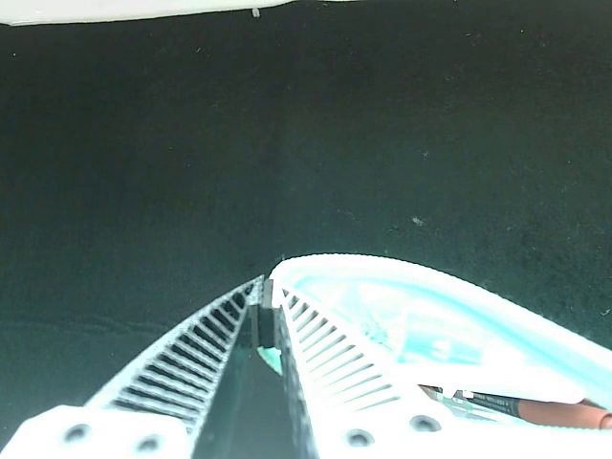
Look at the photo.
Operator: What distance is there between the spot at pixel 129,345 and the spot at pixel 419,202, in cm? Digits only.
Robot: 24.0
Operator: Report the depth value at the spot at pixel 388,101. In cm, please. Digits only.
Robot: 33.0
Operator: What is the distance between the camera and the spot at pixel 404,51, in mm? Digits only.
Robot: 335
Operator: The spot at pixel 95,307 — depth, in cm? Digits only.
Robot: 33.3
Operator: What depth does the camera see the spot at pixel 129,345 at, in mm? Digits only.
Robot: 325
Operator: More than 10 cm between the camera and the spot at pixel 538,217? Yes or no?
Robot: yes
